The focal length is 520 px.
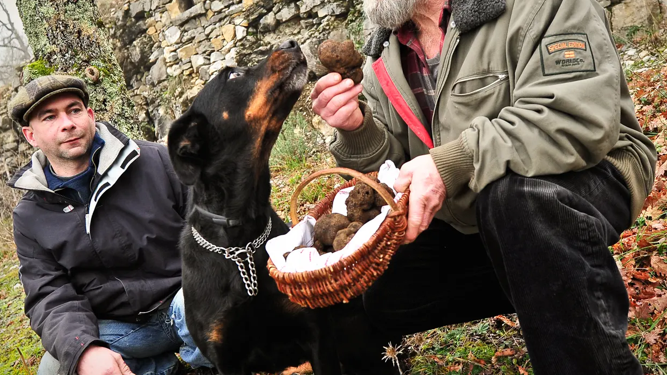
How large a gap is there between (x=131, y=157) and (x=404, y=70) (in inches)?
70.5

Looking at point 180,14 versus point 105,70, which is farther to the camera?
point 180,14

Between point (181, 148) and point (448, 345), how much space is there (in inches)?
68.3

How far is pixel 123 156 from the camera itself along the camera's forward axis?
3142 mm

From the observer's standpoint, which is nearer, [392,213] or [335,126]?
[392,213]

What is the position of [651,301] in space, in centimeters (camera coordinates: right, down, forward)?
(153, 55, 249)

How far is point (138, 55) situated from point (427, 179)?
10722 mm

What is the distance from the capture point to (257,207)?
2.43 metres

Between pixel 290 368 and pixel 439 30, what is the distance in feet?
6.33

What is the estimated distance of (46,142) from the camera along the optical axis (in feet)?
10.2

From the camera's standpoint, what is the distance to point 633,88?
15.4 feet

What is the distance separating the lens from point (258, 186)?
243 cm

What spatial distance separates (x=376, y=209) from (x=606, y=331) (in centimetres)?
90

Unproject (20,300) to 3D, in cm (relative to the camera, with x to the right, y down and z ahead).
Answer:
(-414, 148, 703)

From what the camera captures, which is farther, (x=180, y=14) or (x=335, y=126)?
(x=180, y=14)

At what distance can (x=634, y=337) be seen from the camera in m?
2.35

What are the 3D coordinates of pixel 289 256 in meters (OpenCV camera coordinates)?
(-0.16, 0.25, 1.89)

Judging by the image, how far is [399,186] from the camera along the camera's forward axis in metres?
1.78

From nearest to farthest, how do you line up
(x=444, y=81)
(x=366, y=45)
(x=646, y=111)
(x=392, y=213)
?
(x=392, y=213) → (x=444, y=81) → (x=366, y=45) → (x=646, y=111)

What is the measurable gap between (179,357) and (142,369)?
0.32 metres

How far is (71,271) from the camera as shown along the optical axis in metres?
3.19

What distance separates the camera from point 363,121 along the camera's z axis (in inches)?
90.3

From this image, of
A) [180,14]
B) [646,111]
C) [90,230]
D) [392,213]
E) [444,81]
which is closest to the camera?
[392,213]
